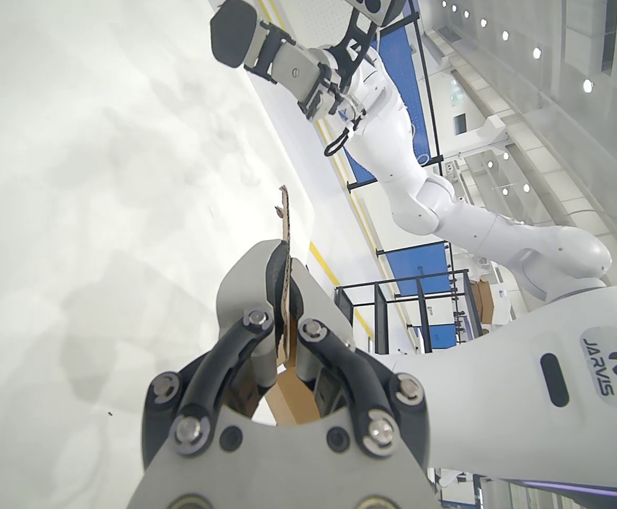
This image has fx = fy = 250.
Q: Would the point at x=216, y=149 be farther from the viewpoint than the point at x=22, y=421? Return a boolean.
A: True
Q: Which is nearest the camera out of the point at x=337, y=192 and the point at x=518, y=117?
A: The point at x=337, y=192.
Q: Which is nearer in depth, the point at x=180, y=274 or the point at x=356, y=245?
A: The point at x=180, y=274.
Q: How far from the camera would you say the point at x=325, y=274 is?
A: Approx. 2.35 m.
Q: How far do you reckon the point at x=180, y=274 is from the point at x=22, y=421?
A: Approx. 0.18 m.
